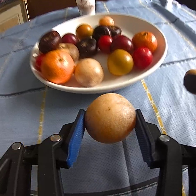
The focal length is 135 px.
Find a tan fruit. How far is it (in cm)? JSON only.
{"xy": [110, 118], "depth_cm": 10.1}
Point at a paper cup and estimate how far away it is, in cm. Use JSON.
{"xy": [85, 2], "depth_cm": 37.9}
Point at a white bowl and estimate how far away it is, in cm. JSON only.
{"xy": [161, 49], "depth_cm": 20.7}
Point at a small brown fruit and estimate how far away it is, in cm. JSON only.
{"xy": [195, 73], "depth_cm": 11.5}
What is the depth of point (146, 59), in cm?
19.1
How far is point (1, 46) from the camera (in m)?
0.358
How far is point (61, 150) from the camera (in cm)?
6.9
